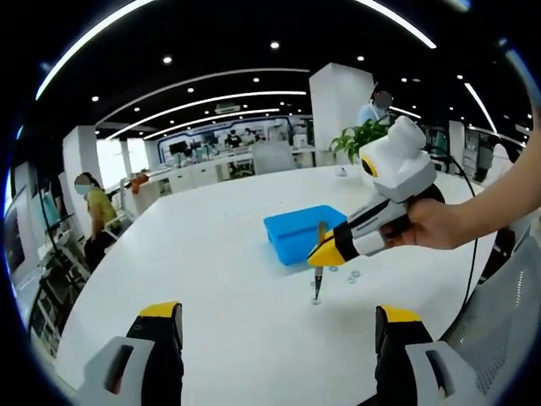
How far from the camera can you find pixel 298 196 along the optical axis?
67.6 centimetres

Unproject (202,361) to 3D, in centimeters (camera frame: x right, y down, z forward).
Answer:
(-10.2, 18.3, 16.1)

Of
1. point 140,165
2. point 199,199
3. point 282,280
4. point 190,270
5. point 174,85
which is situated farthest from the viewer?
point 140,165

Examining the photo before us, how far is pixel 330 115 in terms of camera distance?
288.6 cm

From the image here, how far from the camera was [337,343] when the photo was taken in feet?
0.58

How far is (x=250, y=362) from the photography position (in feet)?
0.54

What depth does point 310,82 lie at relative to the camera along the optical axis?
3.07 m

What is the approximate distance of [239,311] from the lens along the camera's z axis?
0.24 meters

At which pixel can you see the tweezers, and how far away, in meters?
[319, 273], 0.227 meters

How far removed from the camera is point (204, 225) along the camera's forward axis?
0.53 metres

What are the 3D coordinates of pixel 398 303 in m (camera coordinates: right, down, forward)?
(0.182, 0.128, 0.210)

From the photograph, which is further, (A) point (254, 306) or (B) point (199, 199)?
(B) point (199, 199)

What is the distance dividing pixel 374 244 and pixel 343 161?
278.5 cm

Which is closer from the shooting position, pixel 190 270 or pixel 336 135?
pixel 190 270

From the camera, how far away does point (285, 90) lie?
4022mm

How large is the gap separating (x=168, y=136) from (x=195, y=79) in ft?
10.07

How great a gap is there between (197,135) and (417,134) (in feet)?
19.63

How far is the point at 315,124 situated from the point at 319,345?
405.8cm
